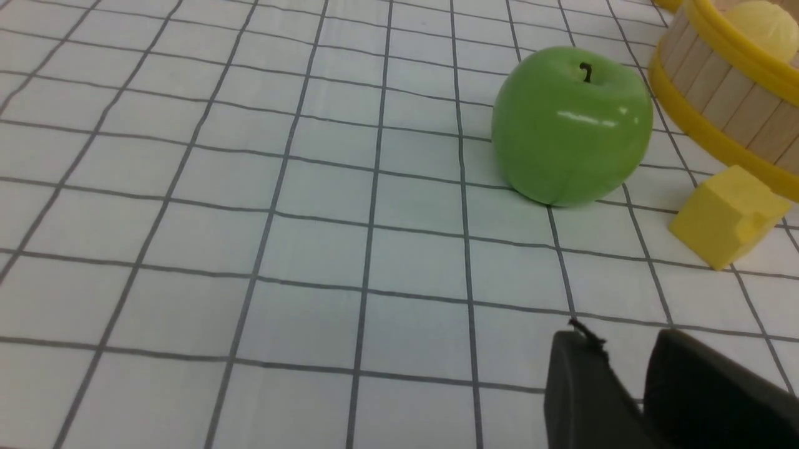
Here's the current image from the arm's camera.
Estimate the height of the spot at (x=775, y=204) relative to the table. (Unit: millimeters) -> 36 mm
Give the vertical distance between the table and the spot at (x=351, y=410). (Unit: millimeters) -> 0 mm
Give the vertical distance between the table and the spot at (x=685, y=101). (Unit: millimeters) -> 16 mm
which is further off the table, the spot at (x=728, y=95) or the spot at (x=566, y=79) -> the spot at (x=566, y=79)
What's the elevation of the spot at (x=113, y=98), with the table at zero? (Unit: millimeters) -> 0 mm
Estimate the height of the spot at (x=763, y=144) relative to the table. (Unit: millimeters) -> 24 mm
